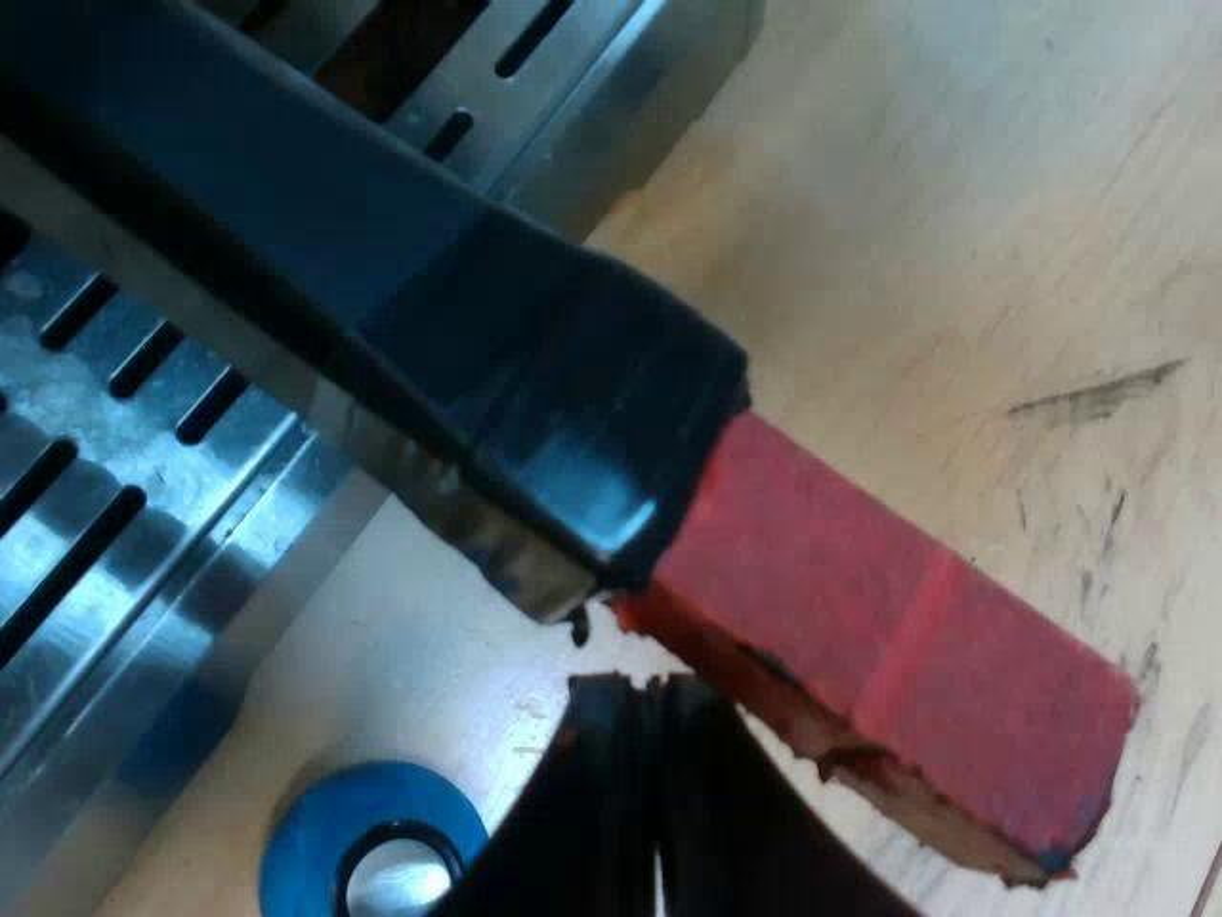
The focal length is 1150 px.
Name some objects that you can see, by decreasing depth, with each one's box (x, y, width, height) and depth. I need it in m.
- blue tape roll: [260, 762, 227, 155]; 0.255 m
- metal slotted tray: [0, 0, 760, 917]; 0.229 m

